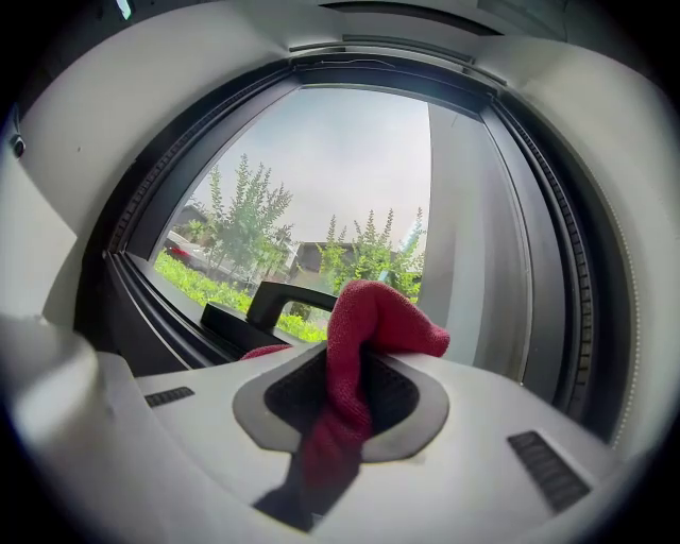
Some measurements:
How far from the camera would you say the surface at (244, 364) is, in centimeters?
Answer: 6.0
I need to know which is nearer the camera, the surface at (426, 330) or the surface at (295, 384).
Answer: surface at (295, 384)
what is distance of the surface at (384, 345) to the camera
In centimeters, please.
Answer: 9.2
Can you tell how far the surface at (336, 321) is from the camera, in centimeters?
Answer: 9.2
Tell me the distance from the viewpoint to the surface at (406, 341). In centimeters, please.
Answer: 9.1
